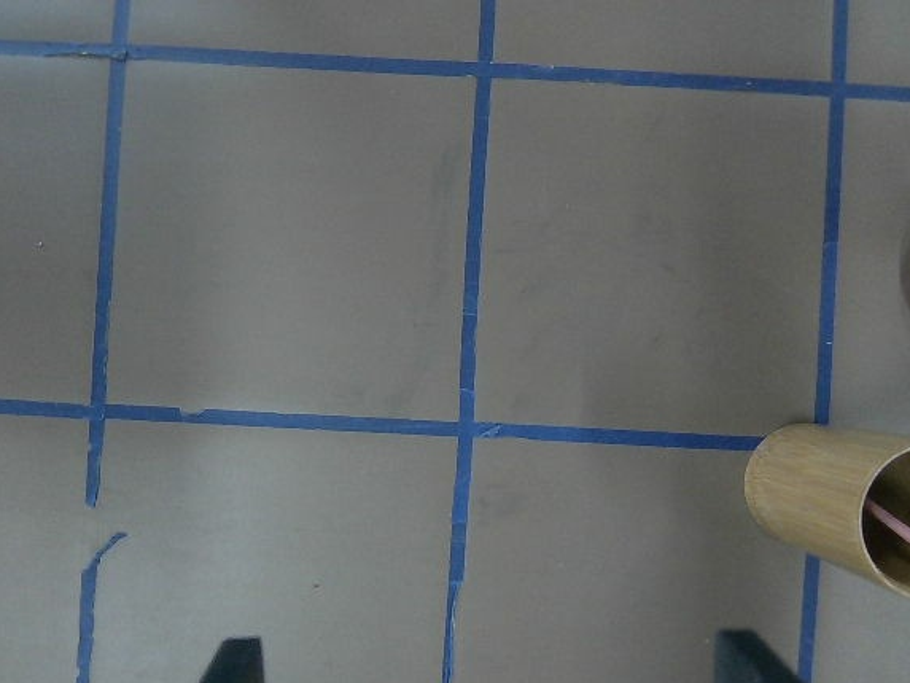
Prompt: Going by the picture, should the pink chopstick at pixel x=898, y=526 be shifted left or right to make it more off-centre?
Response: Right

Prompt: In a per-half count of items, which half's total, right or left, does the pink chopstick at pixel x=898, y=526 add to?
Response: Right

